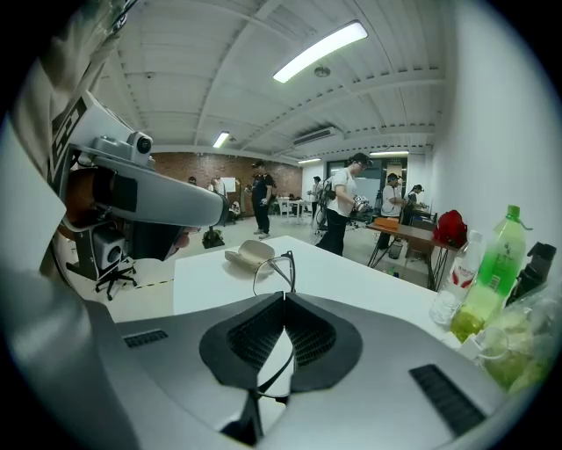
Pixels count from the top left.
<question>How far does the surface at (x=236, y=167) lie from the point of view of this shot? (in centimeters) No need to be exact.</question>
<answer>444 cm</answer>
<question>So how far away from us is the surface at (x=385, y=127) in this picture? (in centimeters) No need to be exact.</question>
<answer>231 cm</answer>
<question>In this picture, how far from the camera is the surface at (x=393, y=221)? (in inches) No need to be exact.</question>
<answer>46 in</answer>
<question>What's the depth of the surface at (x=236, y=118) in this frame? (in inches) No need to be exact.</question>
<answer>100 in</answer>
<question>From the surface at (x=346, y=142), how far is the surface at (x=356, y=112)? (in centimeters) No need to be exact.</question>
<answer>150 cm</answer>
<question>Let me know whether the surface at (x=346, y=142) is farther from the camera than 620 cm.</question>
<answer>no</answer>
